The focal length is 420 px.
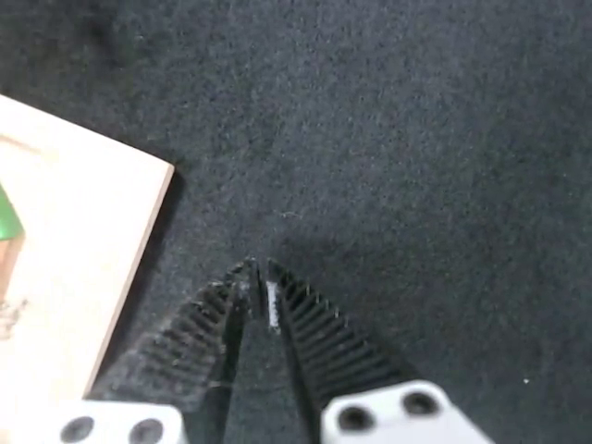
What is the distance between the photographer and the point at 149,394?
80 mm

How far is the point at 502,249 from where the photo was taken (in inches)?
5.66

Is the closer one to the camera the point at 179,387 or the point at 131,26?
the point at 179,387

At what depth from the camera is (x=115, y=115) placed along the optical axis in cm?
12.8

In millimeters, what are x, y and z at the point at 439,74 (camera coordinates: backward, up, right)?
(-135, 45, 48)

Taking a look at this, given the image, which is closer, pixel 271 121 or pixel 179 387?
pixel 179 387

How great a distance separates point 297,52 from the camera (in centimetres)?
13.1

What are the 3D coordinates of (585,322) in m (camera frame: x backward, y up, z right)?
(-0.150, -0.038, 0.105)

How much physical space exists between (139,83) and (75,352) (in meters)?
0.085

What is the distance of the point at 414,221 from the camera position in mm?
140

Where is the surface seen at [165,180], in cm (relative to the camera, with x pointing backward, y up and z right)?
(-12.8, 1.1, -3.8)

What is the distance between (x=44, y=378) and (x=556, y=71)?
0.191m

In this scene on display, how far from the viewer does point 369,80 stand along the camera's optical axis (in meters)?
0.134

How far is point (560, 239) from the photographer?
145 millimetres

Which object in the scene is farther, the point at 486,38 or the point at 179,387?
the point at 486,38

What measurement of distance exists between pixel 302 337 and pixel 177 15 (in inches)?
3.93

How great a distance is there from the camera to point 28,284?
0.128m

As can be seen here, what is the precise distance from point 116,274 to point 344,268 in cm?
7.2

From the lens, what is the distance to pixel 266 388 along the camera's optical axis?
0.141 metres

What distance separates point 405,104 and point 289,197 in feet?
0.157

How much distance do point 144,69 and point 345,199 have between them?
0.074m
